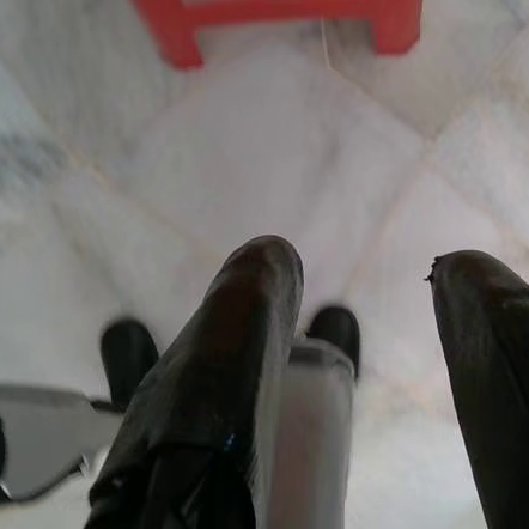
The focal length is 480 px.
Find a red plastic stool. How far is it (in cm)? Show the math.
Pixel: (390, 1)
Edges: (139, 11), (420, 11)
Apparent size = 420 − 139 = 281 px
Real size ≈ 30.0 cm
Depth = focal length × real size ÷ apparent size = 480 × 30.0 ÷ 281 = 51.2 cm
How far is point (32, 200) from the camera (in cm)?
63.4
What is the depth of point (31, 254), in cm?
63.6
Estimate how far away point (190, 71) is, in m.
0.623
